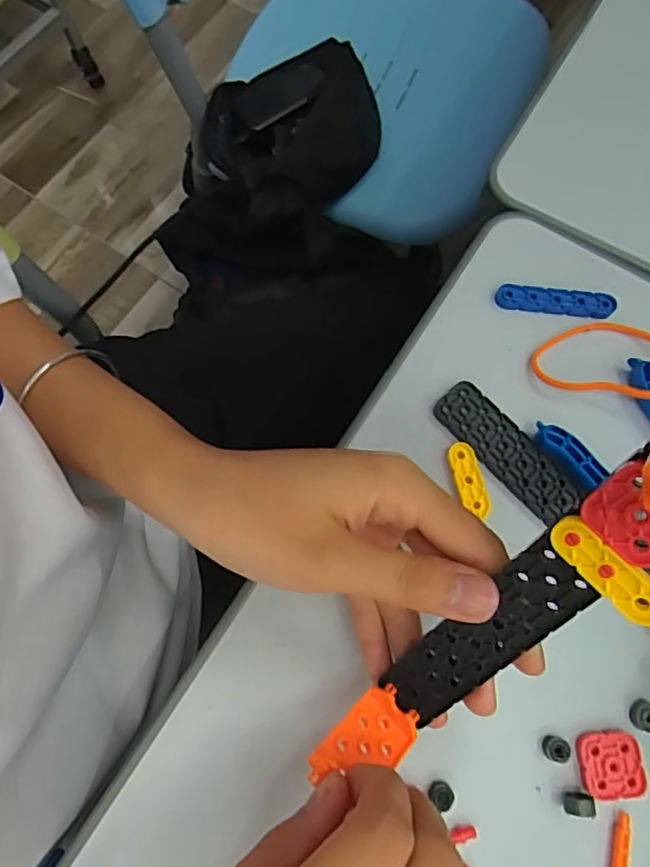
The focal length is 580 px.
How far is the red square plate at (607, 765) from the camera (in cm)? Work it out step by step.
Opposite edges: (611, 729), (611, 801)
Physical size ≈ 3.1 cm
Size in pixels = 801 − 729 = 72 px
Distance from the camera = focal length × physical size / size in pixels = 580 × 3.1 / 72 = 25.0 cm
